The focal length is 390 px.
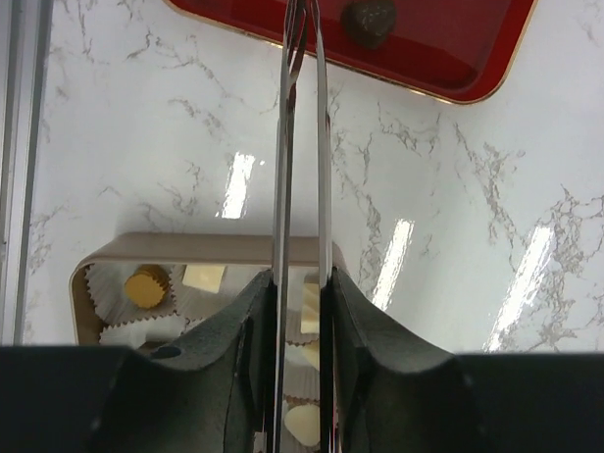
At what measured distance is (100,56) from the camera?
0.263 metres

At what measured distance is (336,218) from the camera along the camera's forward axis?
0.296 meters

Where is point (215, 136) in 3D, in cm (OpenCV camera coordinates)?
(-6.3, -6.5, 27.8)

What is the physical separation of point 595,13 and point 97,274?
15.43 inches

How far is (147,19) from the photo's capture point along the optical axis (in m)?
0.258

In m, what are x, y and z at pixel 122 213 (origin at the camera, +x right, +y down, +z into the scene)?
(-0.136, -0.010, 0.291)

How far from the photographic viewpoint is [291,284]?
0.292 m

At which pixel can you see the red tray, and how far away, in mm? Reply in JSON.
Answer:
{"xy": [456, 52], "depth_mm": 264}

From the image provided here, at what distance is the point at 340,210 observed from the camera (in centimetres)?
29.4

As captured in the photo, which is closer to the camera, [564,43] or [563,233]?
[564,43]

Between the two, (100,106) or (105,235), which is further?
(105,235)

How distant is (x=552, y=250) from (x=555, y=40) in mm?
157

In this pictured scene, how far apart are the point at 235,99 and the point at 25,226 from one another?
7.38 inches

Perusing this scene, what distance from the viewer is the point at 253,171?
11.24 inches

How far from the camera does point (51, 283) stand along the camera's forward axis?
0.997 ft

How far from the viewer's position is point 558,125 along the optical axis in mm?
282

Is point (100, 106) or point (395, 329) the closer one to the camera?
point (395, 329)

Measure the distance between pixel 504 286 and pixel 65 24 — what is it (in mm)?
380
